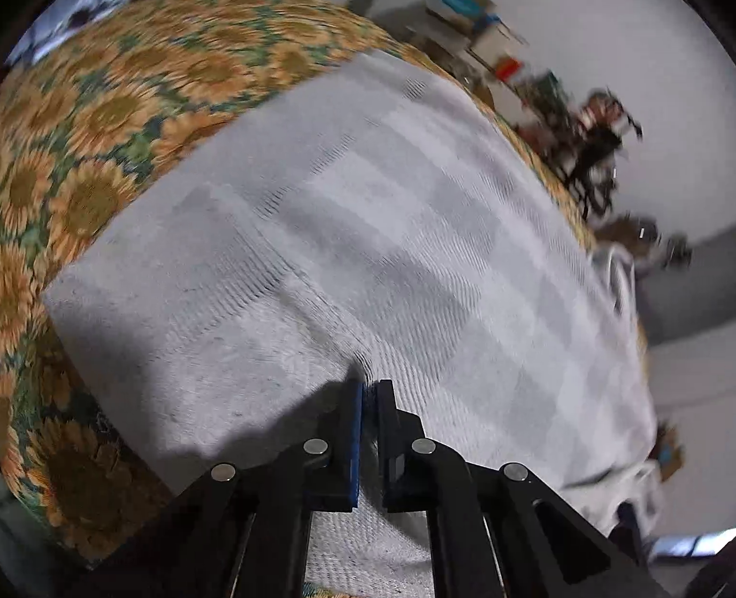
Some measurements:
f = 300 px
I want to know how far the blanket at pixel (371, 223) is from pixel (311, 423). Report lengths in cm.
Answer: 10.7 cm or so.
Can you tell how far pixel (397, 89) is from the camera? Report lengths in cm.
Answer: Somewhere near 21.3 cm.
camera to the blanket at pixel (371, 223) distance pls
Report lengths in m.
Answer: Depth: 0.160 m.
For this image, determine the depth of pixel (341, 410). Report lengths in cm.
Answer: Depth: 9.6 cm.
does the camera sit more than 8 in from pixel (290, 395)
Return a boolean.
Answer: false
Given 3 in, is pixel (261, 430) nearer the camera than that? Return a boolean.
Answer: false
